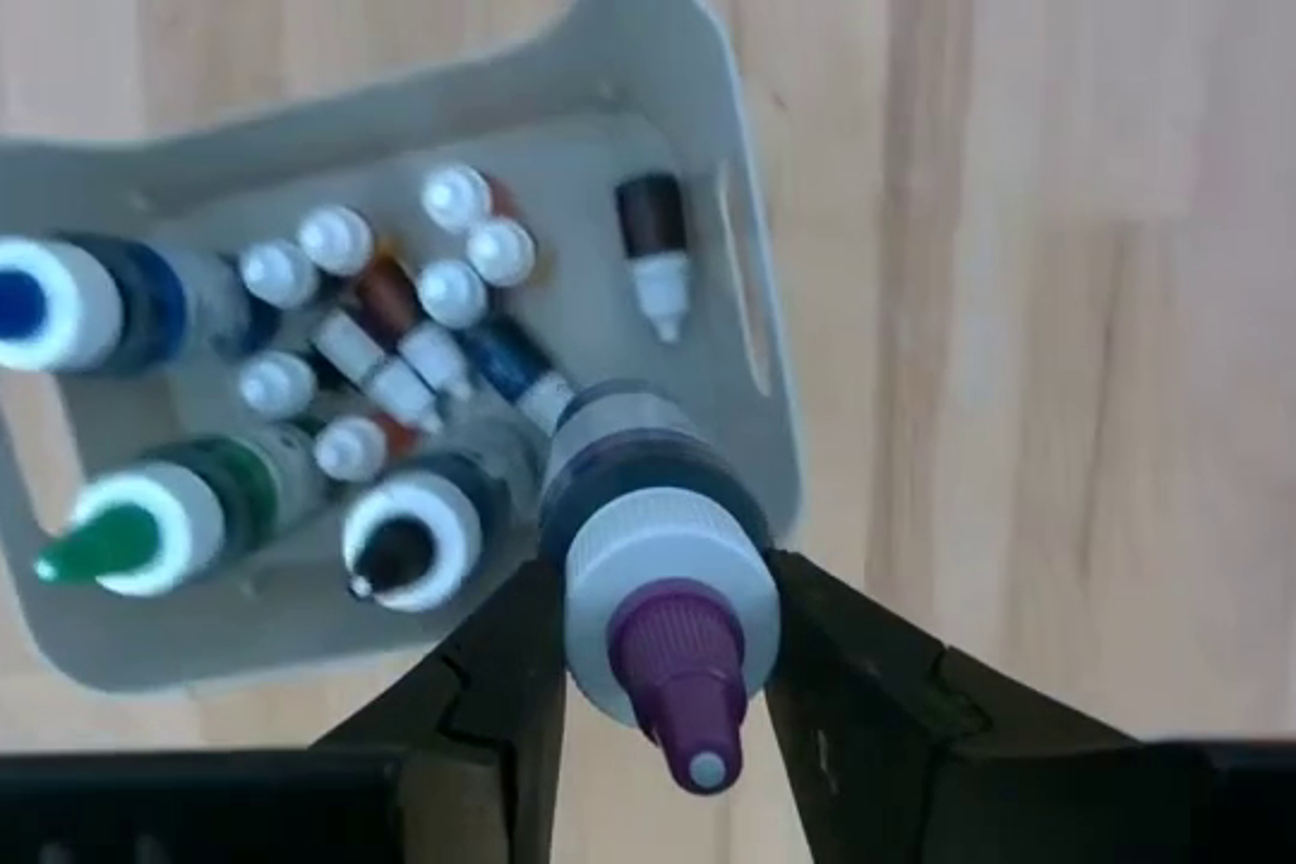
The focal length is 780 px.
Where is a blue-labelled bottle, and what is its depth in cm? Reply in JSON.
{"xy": [73, 301], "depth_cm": 16.4}
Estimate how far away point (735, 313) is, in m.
0.238
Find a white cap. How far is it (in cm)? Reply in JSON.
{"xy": [498, 248], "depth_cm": 22.4}
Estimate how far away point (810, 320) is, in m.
0.241
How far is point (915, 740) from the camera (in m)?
0.062
